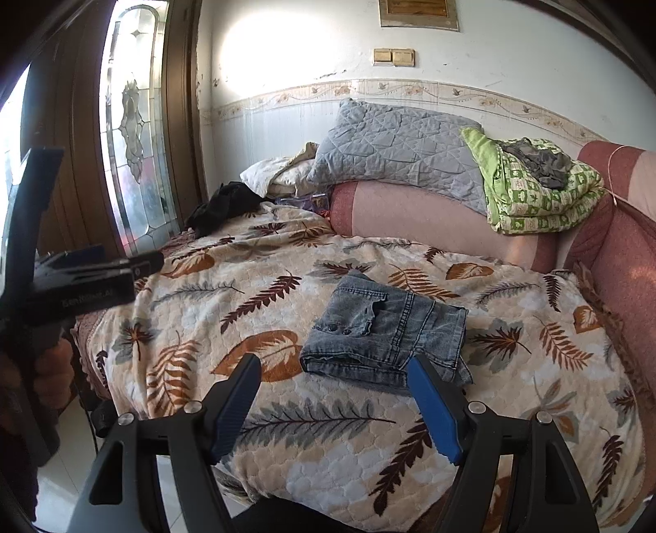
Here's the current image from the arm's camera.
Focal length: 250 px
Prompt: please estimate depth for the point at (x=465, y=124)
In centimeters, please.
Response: 64.3cm

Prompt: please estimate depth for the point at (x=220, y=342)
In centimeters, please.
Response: 39.4cm

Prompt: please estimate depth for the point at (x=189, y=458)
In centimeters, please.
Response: 5.3cm

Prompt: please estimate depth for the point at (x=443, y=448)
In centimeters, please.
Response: 7.2cm

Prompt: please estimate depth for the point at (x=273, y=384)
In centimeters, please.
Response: 32.9cm

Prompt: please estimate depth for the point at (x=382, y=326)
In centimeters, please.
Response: 37.1cm

